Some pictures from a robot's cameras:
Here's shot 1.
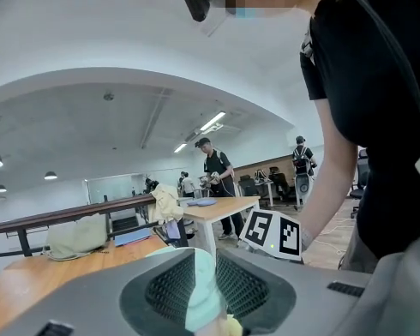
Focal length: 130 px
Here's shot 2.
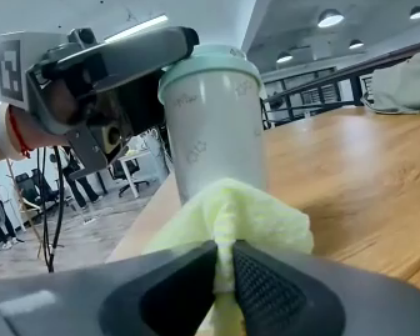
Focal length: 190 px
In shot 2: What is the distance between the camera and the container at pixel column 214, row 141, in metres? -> 0.13 m.
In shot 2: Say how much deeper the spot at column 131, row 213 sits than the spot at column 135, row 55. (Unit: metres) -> 2.72 m.
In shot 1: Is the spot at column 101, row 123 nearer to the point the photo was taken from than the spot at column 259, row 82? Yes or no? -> No.
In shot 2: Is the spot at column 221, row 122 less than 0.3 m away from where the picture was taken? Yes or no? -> Yes.
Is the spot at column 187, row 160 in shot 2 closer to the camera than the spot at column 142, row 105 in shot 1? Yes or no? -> Yes.
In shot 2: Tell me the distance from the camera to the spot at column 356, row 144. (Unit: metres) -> 0.36 m.
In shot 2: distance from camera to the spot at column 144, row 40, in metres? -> 0.11 m.
